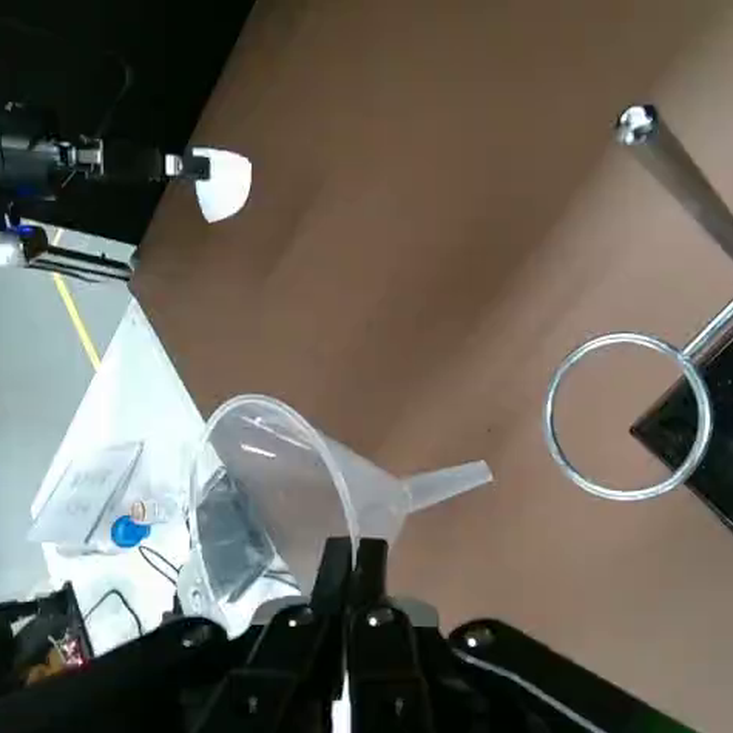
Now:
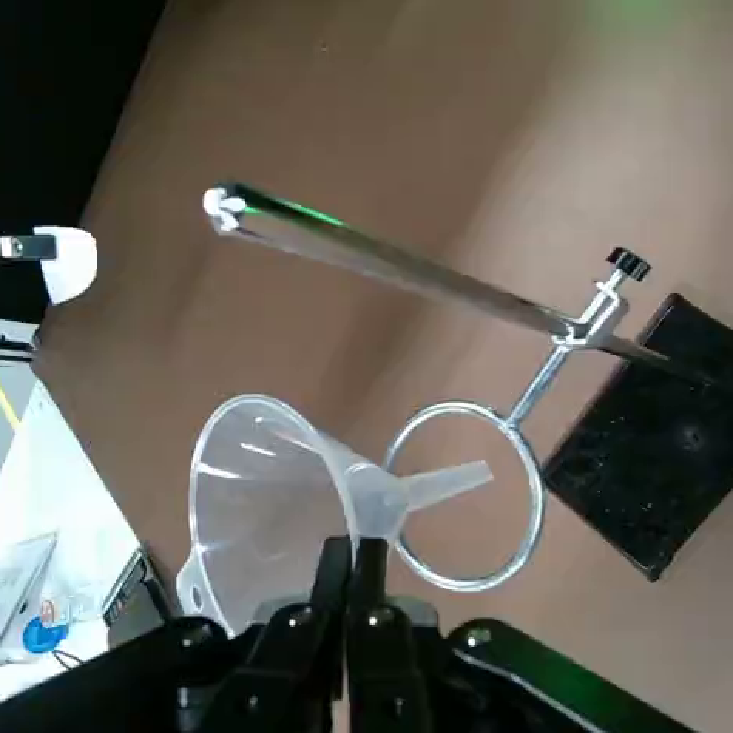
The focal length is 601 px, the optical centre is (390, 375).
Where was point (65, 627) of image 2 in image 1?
[148, 527]
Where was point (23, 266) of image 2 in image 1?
[130, 188]
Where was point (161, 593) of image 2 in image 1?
[243, 507]
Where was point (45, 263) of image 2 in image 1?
[199, 183]
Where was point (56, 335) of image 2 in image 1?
[153, 257]
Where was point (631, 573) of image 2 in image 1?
[716, 527]
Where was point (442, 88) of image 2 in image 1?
[576, 42]
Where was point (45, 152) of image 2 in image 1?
[162, 78]
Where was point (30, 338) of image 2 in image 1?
[127, 258]
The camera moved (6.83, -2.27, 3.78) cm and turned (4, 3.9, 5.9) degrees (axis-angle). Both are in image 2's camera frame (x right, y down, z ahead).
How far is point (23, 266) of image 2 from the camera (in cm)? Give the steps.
In image 1: (130, 188)
Lens distortion: small
Without the rotation = (130, 188) rotated by (-4, -3.9, -5.9) degrees = (69, 258)
Disparity in x = 69 − 23 = 46 px
Pixels from centre = 69 − 390 = -321 px
Depth = (focal length × move right − pixels from centre × move ahead) / disparity = (601 × 6.83 − (-321) × 3.78) / 46 = (4104.83 − (-1213.38)) / 46 = 5318.21 / 46 = 115.6 cm
